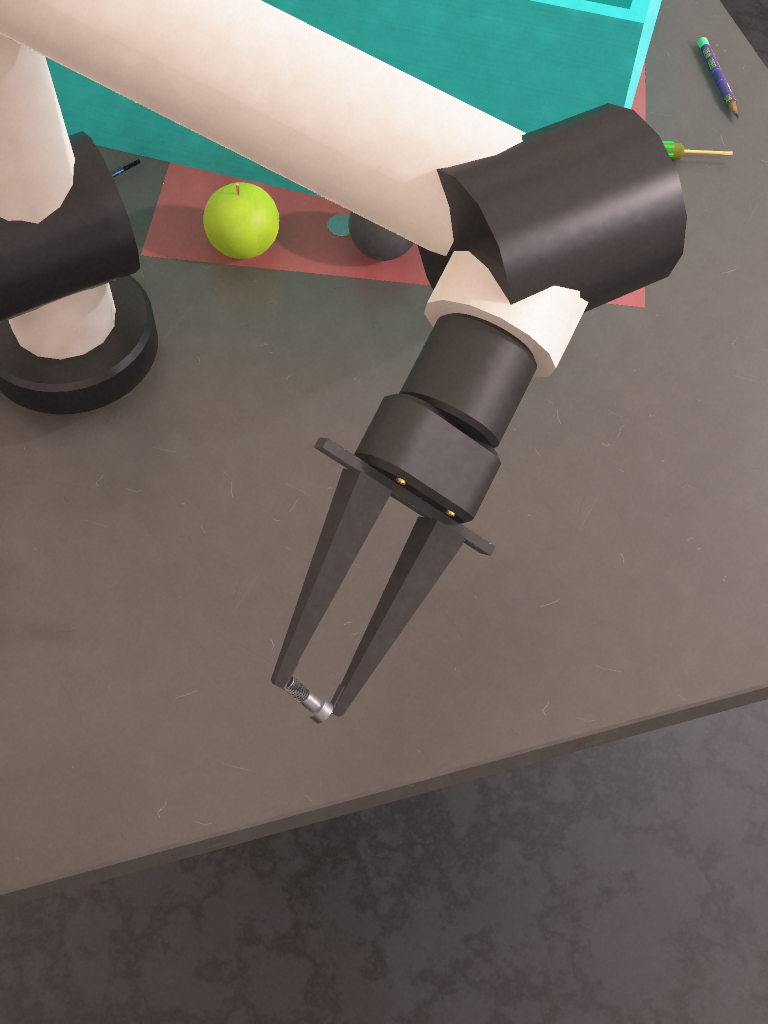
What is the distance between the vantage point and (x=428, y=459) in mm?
582

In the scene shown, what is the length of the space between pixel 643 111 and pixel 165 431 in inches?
21.24

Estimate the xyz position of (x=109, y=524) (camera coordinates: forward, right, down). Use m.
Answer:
(0.823, -0.193, 0.009)

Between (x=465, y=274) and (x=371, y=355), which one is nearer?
(x=465, y=274)

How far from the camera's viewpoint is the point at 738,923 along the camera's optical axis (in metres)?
1.348

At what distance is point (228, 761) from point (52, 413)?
304mm

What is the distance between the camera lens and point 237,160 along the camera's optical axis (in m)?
0.993

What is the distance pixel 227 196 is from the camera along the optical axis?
0.920m

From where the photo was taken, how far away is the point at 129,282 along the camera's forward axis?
0.897 m

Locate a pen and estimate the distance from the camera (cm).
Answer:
(718, 75), 108.3 cm

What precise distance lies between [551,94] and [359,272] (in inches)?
8.13

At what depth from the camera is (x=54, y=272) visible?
77.0 cm

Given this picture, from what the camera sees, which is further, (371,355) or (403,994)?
(403,994)

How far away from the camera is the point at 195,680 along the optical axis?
2.500ft

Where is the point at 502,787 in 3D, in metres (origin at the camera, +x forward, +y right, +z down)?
(1.428, 0.144, 0.335)

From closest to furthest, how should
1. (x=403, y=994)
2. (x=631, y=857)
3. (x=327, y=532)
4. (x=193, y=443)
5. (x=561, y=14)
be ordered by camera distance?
(x=327, y=532) < (x=561, y=14) < (x=193, y=443) < (x=403, y=994) < (x=631, y=857)

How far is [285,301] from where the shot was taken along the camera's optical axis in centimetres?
93.7

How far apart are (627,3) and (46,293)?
2.249 ft
